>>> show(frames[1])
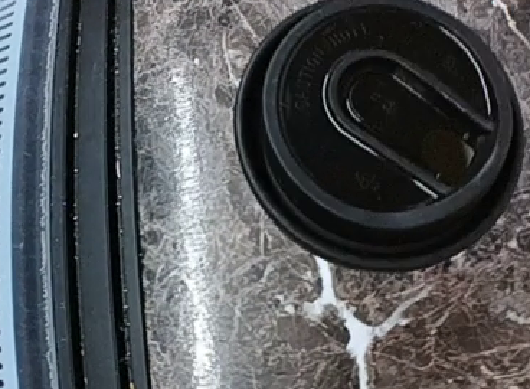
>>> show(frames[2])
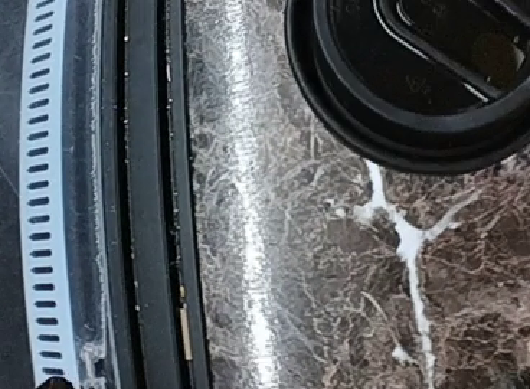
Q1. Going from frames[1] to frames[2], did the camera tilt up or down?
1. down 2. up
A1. 1

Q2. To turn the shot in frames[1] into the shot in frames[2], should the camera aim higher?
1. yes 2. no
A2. 2

